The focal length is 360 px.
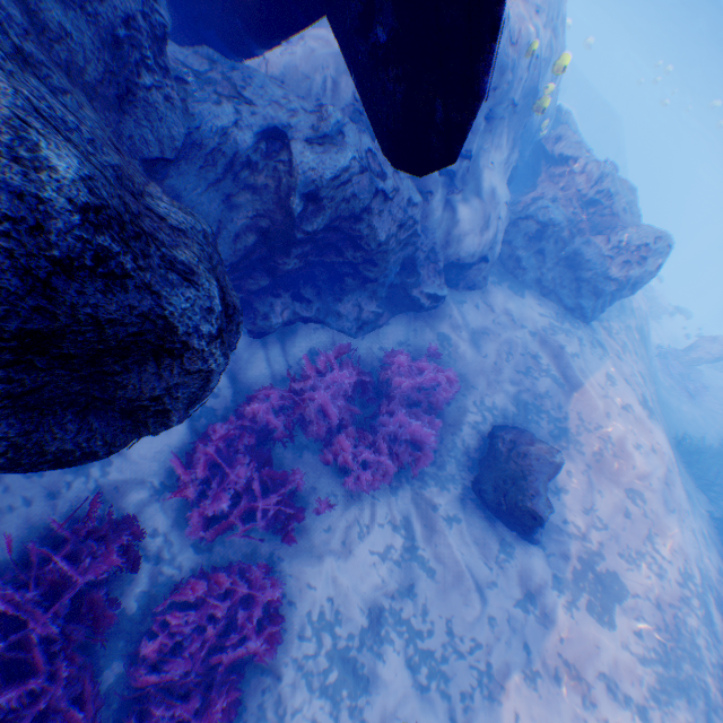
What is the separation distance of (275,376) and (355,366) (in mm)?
1639

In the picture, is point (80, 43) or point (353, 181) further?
point (353, 181)

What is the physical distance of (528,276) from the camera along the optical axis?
10.5 m

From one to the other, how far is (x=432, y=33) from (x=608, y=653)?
929 cm

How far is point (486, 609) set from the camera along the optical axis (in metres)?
6.34

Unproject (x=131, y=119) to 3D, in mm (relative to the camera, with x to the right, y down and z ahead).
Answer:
(-2207, -2326, 3471)

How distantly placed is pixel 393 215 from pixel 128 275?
5.02 m

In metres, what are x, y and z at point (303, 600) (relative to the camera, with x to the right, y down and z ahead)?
(-0.87, 3.58, 5.41)

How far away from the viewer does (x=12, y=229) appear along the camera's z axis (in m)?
1.54

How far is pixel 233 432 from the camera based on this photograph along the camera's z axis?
5.80m

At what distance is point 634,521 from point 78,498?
10113 mm

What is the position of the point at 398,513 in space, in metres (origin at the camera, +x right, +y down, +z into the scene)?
(0.69, 2.84, 6.75)

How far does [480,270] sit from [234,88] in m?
6.80

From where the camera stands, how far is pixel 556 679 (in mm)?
6051

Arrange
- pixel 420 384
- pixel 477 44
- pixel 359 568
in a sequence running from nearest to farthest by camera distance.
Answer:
pixel 477 44 → pixel 359 568 → pixel 420 384

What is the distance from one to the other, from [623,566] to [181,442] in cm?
886

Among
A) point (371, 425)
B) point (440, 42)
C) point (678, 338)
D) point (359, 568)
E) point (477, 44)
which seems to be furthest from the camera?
point (678, 338)

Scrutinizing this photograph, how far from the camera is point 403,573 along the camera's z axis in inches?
245

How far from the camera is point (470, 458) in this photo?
790cm

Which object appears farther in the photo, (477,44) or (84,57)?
(84,57)

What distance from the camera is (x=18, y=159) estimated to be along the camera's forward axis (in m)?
1.61

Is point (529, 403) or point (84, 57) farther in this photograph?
point (529, 403)

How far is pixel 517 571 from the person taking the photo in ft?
22.4
